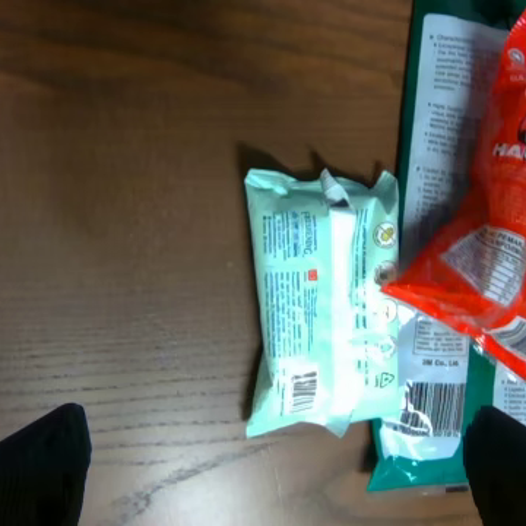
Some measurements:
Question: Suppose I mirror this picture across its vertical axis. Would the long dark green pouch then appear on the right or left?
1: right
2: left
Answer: 2

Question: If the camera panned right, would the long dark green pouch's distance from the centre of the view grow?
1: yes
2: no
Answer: 2

